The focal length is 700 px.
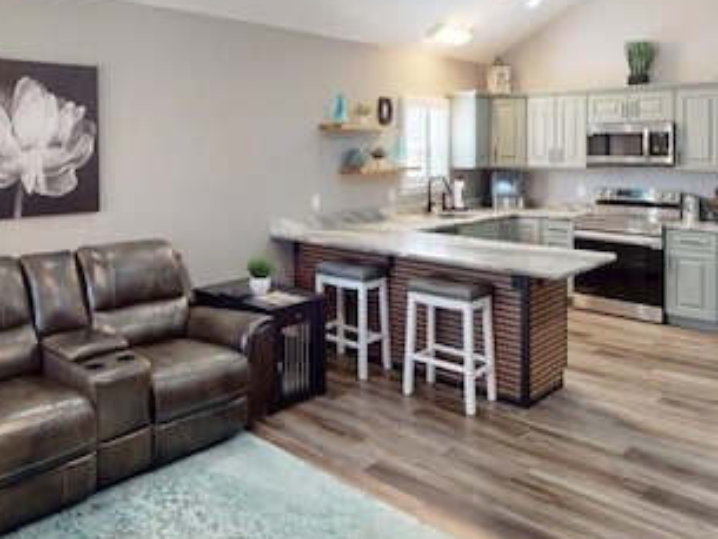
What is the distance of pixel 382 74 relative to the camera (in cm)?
638

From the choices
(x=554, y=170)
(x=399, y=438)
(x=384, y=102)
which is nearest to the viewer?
(x=399, y=438)

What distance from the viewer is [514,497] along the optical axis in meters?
3.42

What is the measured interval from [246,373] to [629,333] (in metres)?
3.88

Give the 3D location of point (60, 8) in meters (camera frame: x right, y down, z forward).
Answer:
(-1.73, -1.53, 3.74)

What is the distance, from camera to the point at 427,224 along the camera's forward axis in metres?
6.20

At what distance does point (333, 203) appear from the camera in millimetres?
6012

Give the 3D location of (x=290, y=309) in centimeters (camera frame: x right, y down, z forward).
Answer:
(-44, 24, 431)

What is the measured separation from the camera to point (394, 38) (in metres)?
6.27

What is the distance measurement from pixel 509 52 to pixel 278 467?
5.90 m

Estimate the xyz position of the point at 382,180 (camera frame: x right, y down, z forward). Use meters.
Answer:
(0.18, -0.83, 6.60)

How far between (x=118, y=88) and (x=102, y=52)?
24 centimetres

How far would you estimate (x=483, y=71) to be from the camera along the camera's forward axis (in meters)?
7.92

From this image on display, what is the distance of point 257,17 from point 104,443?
3279 mm

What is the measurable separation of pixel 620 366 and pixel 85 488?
3914 millimetres

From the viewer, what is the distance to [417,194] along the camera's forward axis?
23.4 ft

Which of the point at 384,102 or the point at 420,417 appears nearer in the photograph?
the point at 420,417

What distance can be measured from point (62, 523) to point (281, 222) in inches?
119

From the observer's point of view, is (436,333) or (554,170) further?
(554,170)

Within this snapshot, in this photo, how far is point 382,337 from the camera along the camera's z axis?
511cm

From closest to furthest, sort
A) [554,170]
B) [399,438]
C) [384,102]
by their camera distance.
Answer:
1. [399,438]
2. [384,102]
3. [554,170]

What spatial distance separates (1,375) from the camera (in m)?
3.11

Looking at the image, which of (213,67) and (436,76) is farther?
(436,76)
